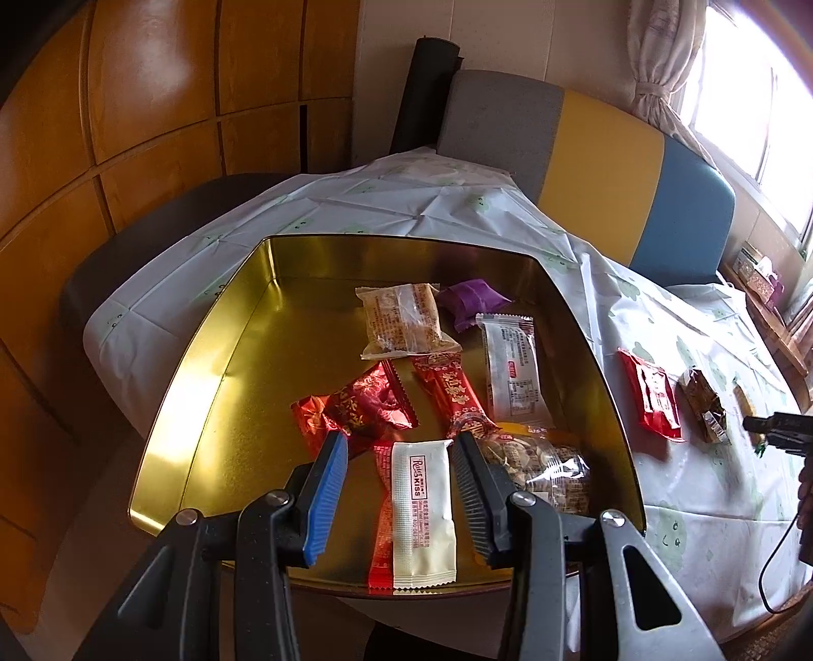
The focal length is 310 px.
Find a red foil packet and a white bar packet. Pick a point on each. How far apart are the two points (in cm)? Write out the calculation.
Red foil packet: pixel (371, 407), depth ≈ 18.2 cm
White bar packet: pixel (425, 542), depth ≈ 13.9 cm
Difference across the image ≈ 7.2 cm
Depth difference = 18.2 - 13.9 = 4.3 cm
Total distance = √(difference across the image² + depth difference²) = √(7.2² + 4.3²) = 8.4 cm
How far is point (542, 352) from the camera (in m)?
0.258
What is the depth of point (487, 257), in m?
0.287
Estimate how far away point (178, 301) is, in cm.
27.7
